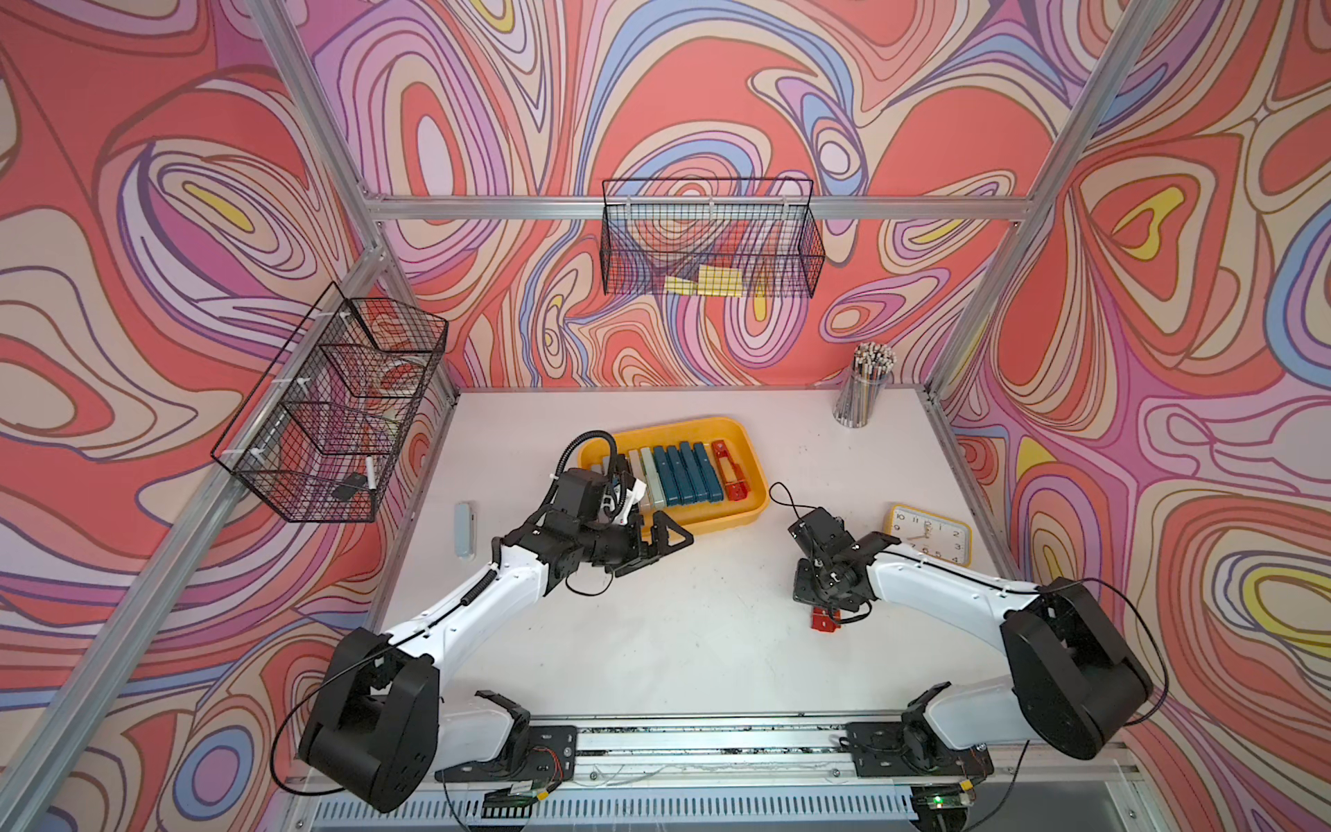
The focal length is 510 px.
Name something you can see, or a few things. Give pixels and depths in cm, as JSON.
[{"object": "yellow plastic storage tray", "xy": [745, 438], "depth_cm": 105.7}, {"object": "pencil holder cup with pencils", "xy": [873, 362], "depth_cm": 102.6}, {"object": "yellow item in back basket", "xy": [708, 276], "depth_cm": 92.5}]
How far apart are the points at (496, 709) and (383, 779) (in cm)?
24.1
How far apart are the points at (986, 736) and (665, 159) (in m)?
0.944
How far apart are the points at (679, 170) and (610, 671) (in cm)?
86.9
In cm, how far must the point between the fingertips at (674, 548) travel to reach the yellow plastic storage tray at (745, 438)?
34.1
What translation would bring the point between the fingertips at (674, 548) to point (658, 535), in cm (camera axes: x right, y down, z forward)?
-2.3, -3.8, -9.2
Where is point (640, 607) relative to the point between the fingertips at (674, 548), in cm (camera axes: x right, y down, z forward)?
-6.0, 12.3, 9.3
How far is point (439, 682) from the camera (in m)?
0.425
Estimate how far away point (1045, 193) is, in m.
0.884
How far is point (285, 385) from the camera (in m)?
0.709
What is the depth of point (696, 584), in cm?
92.2
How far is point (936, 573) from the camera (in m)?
0.559
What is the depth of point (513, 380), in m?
1.255
